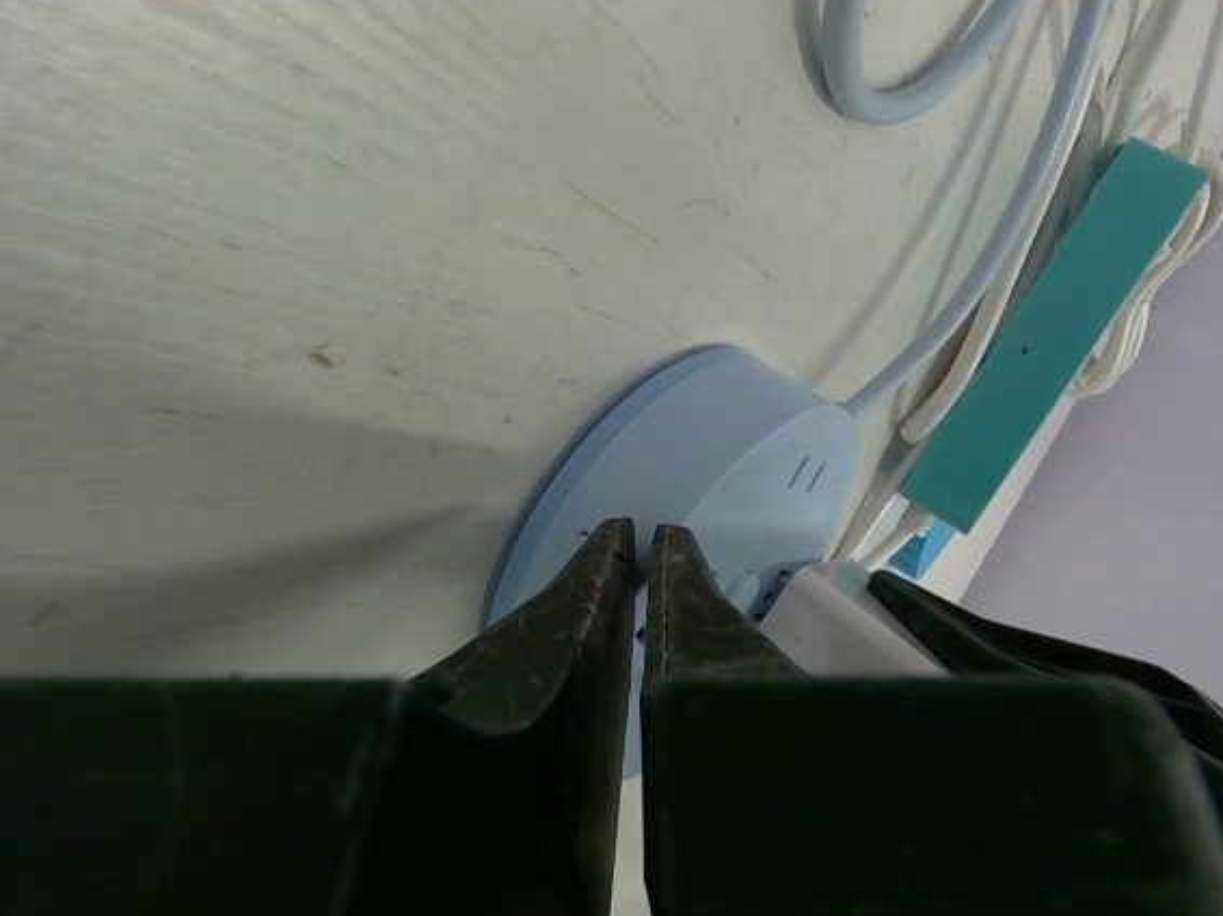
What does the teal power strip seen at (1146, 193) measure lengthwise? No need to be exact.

Roughly 15 cm.

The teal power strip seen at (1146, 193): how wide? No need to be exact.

Roughly 3 cm.

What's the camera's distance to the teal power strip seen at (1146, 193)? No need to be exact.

Roughly 30 cm.

